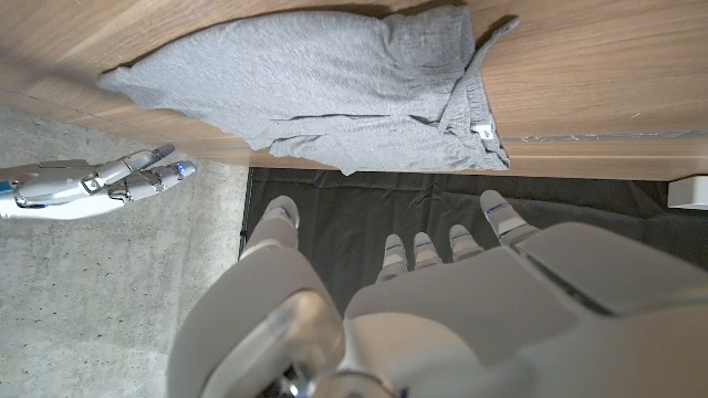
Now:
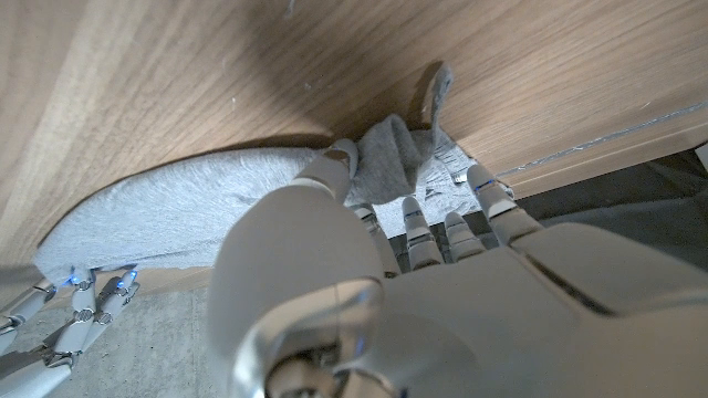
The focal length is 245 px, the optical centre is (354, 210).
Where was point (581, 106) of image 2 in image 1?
[586, 94]
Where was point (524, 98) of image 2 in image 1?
[546, 68]
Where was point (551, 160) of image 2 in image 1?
[551, 141]
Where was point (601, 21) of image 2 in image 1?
[615, 23]
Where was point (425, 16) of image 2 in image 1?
out of view
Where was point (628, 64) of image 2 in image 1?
[628, 70]
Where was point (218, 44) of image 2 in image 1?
out of view
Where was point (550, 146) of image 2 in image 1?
[554, 125]
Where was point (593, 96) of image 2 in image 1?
[597, 89]
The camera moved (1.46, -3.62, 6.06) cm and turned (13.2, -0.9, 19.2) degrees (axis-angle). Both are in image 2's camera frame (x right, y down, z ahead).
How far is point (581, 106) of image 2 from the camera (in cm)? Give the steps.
In image 1: (586, 94)
Lens distortion: small, but non-square pixels can throw off triangulation
Depth by eye ≈ 16.1 cm
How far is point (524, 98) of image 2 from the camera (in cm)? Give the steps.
In image 1: (546, 68)
Lens distortion: small, but non-square pixels can throw off triangulation
Depth by eye ≈ 14.0 cm
